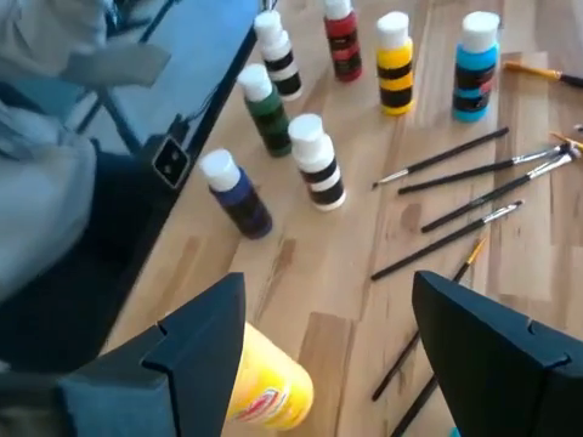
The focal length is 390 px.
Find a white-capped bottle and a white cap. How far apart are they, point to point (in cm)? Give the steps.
White-capped bottle: pixel (311, 141), depth ≈ 30.0 cm
White cap: pixel (481, 22), depth ≈ 31.3 cm
Difference across the image ≈ 16.9 cm
Depth difference = 31.3 - 30.0 = 1.3 cm
Total distance = √(difference across the image² + depth difference²) = √(16.9² + 1.3²) = 16.9 cm
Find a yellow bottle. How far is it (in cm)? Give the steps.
Pixel: (395, 43)
Edge pixels: (377, 63), (411, 63)
Size in pixels = 411 - 377 = 34 px
True size ≈ 3.2 cm
Distance from the camera = focal length × true size / size in pixels = 390 × 3.2 / 34 = 36.7 cm
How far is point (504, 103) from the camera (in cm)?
39.0
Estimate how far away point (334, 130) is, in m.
0.428
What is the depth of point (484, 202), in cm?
33.9
